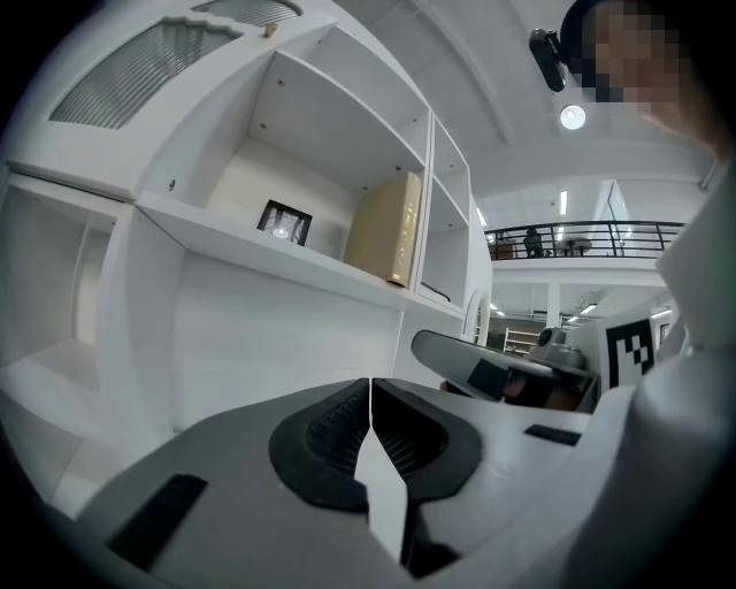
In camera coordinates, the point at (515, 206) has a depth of 3566 mm.
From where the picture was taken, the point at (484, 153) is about 3195 mm away.
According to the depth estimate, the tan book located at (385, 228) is 305 mm from the camera.
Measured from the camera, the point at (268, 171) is 341 mm away.
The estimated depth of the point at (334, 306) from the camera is 483 mm.
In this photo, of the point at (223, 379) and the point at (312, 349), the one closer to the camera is the point at (223, 379).
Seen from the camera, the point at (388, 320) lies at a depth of 629 mm.
